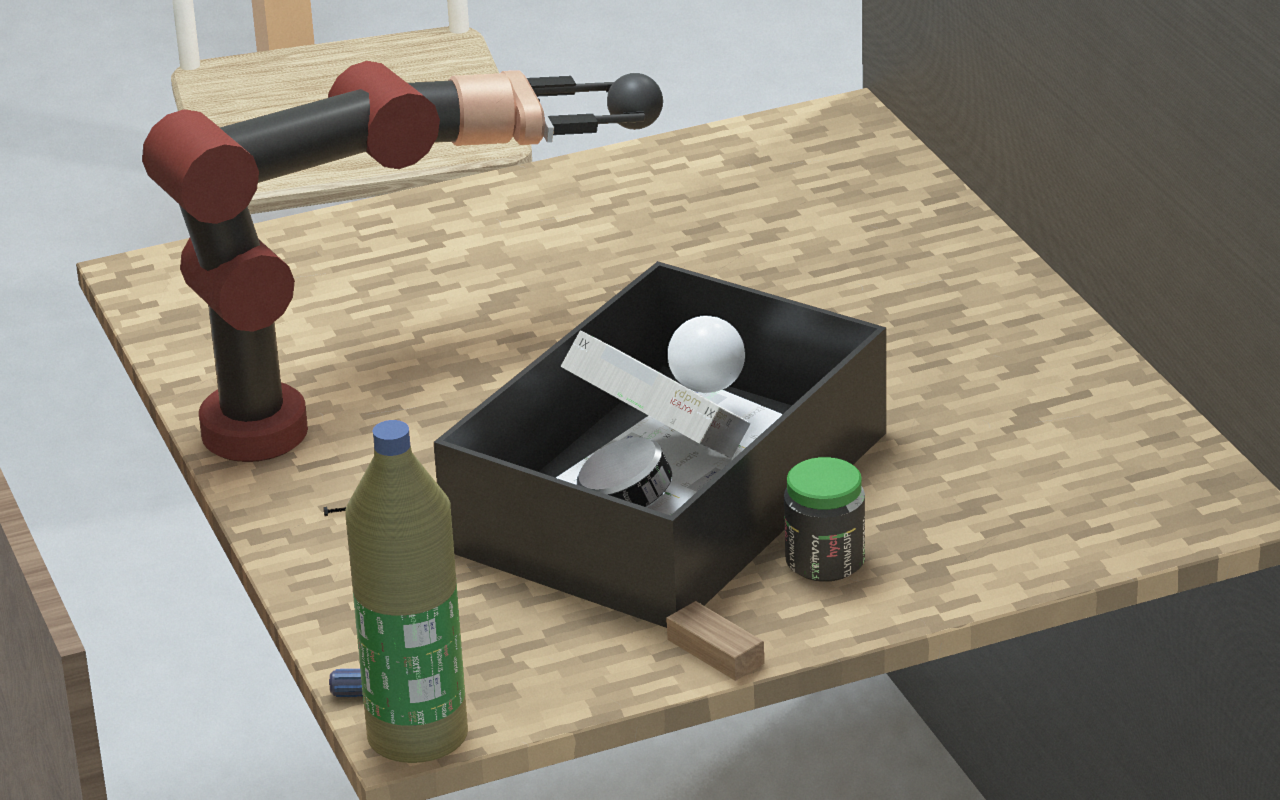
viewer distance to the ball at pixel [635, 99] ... 3.58 metres.
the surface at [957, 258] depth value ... 3.78 metres.
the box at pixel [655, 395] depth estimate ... 3.33 metres.
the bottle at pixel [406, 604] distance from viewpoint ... 3.00 metres.
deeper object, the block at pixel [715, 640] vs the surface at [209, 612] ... The surface at [209, 612].
